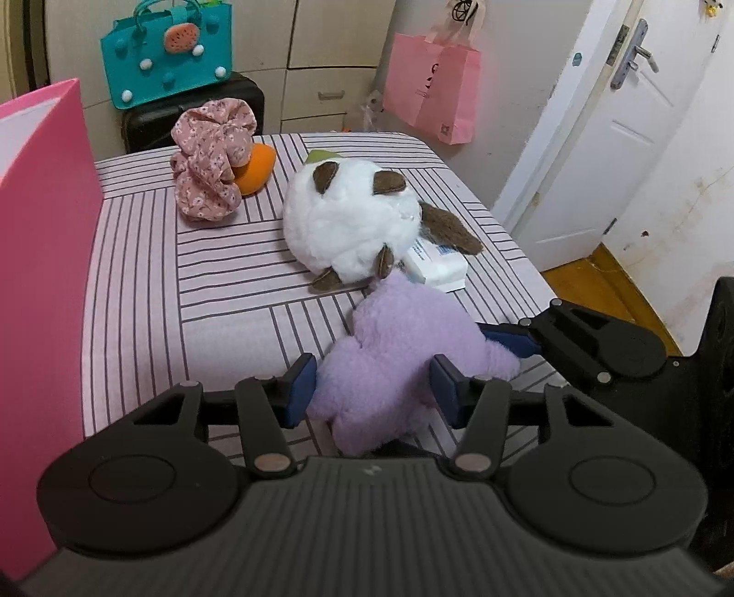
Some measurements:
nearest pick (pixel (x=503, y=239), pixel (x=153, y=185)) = Pixel (x=153, y=185).
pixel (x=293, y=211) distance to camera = 19.6 cm.
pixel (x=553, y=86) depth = 57.9 cm.
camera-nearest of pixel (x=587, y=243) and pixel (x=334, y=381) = Pixel (x=334, y=381).
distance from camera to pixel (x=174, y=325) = 17.6 cm.
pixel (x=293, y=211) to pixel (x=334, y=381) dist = 10.2 cm.
